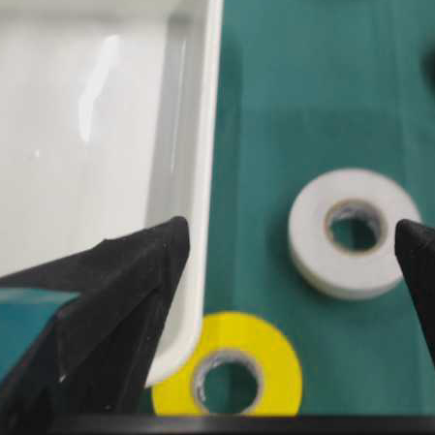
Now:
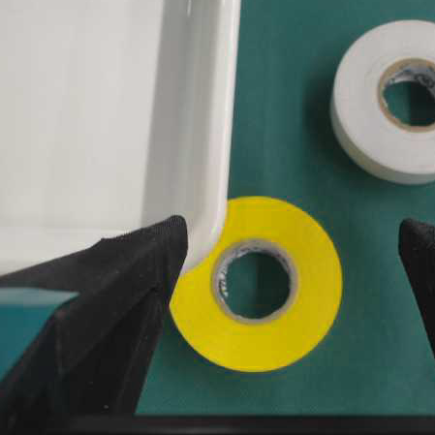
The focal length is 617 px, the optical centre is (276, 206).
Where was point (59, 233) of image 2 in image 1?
hidden
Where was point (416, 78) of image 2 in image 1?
[355, 215]
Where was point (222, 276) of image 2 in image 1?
[200, 384]
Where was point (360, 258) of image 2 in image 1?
[318, 363]
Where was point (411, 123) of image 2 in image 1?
[353, 249]
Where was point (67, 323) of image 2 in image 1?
on the gripper
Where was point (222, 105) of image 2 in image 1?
[198, 238]
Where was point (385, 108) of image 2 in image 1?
[331, 239]
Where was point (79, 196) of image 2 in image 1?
hidden
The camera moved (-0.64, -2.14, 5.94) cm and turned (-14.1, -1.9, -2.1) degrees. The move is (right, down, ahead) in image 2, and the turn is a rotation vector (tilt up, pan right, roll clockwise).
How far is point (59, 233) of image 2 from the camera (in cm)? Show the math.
In image 1: hidden, so can't triangulate
Depth by eye ≈ 27.1 cm
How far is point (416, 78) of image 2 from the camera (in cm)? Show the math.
In image 1: (355, 215)
Lens distortion: small
Without the rotation = (355, 215) rotated by (14.1, 1.9, 2.1) degrees = (381, 64)
Shift in x = 381 - 416 = -35 px
Pixels from centre = 381 - 276 = 105 px
Depth = (focal length · move right - pixels from centre · move ahead) / shift = (617 · (-0.64) - 105 · 5.94) / (-35) = (-394.88 - 623.7) / (-35) = -1018.58 / (-35) = 29.1 cm
